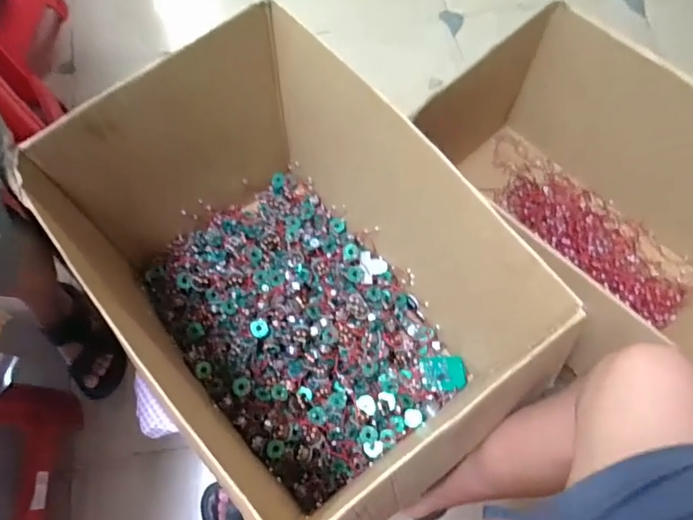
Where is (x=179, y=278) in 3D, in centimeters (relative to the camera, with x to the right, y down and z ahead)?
(-35.0, 4.3, 100.0)

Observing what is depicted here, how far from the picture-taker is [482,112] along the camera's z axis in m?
1.230

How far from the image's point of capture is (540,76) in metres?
1.124

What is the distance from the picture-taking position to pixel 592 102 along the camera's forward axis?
42.93 inches

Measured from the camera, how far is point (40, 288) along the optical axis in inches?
34.62

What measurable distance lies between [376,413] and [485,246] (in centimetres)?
40.4

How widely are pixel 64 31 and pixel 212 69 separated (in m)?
0.953

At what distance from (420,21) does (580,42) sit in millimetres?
419

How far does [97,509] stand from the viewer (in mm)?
875

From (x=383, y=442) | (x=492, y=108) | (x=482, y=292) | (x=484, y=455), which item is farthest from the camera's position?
(x=492, y=108)

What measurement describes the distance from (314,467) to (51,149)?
0.670 meters

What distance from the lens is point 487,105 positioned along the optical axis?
3.999 feet

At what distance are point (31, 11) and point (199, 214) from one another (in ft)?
2.692

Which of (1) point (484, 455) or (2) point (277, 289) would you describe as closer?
(1) point (484, 455)

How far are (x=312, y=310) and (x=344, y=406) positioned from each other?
192mm

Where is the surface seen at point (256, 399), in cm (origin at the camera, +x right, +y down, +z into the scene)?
(-16.6, 25.7, 86.1)

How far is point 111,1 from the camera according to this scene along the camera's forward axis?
155.1 centimetres

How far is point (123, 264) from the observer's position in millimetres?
951

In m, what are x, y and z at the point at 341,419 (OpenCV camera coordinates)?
(-0.012, 0.296, 0.872)

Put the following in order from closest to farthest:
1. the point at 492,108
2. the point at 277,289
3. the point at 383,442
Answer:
1. the point at 383,442
2. the point at 277,289
3. the point at 492,108

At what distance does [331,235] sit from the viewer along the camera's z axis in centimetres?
107.2

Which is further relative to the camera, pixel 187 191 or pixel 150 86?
pixel 187 191

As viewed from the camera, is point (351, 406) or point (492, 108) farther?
point (492, 108)
